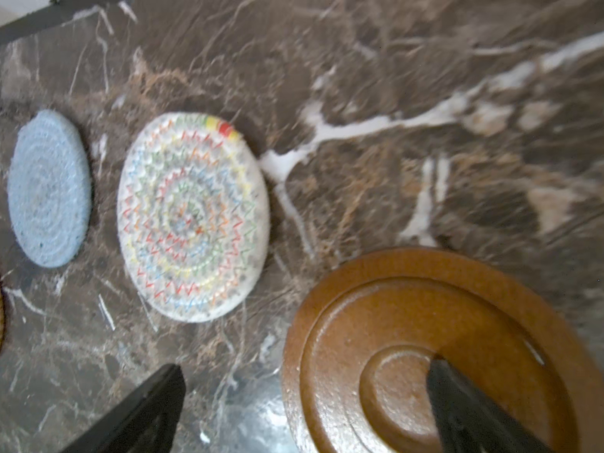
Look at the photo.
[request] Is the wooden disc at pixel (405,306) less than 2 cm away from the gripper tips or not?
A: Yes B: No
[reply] B: No
